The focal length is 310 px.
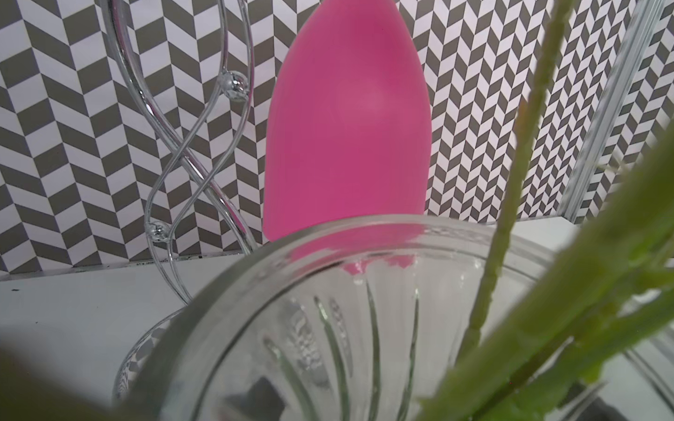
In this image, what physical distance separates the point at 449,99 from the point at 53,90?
1.449 ft

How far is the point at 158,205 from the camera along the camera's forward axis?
400 millimetres

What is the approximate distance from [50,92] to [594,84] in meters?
0.77

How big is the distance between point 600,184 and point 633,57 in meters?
0.23

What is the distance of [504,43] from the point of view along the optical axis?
431mm

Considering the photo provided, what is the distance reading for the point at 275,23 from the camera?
1.168ft

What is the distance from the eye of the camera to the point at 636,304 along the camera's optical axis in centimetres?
5.8

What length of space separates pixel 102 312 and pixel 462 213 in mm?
519

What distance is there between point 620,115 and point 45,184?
2.794ft

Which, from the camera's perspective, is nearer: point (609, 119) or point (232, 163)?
point (232, 163)

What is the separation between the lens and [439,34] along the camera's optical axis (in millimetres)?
392

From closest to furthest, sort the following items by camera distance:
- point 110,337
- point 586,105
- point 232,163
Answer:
point 110,337, point 232,163, point 586,105

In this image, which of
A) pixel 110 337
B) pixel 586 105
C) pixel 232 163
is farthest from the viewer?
pixel 586 105

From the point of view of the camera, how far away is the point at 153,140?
0.37 m

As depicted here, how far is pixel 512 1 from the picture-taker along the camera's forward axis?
405 mm

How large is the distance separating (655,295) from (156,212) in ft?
1.45

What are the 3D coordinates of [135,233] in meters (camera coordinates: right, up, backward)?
(-0.229, -0.024, -0.406)

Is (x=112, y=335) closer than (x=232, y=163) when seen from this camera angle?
Yes

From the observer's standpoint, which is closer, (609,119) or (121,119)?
(121,119)

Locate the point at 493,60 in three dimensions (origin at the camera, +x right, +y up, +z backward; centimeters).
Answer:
(24.0, 21.4, -43.8)

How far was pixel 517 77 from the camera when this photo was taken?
18.38 inches

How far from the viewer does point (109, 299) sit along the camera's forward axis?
365 mm

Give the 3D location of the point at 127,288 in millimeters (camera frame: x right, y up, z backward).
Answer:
(-220, -77, -378)
